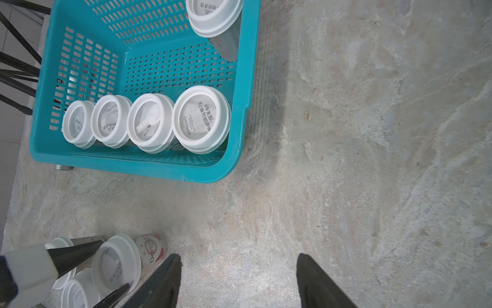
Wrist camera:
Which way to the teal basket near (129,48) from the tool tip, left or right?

left

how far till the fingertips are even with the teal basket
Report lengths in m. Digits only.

0.356

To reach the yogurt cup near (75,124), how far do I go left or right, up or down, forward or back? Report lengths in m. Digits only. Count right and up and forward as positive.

[-0.277, 0.011, 0.220]

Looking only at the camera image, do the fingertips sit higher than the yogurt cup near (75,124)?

no

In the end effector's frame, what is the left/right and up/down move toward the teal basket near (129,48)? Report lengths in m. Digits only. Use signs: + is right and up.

[-0.234, 0.124]

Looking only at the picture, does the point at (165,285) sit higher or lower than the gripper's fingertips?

lower

